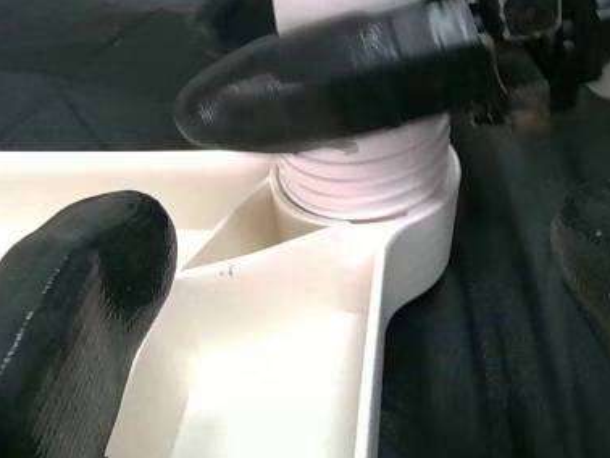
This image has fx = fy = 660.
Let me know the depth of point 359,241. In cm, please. approx. 17.3 cm
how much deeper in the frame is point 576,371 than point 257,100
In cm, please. approx. 2.8 cm
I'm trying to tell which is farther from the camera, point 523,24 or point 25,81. point 25,81
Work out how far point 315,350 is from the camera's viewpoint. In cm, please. approx. 17.3 cm
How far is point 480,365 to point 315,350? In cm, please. approx. 4.5 cm
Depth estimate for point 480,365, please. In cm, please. approx. 18.0 cm
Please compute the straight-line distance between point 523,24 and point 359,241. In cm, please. approx. 6.9 cm
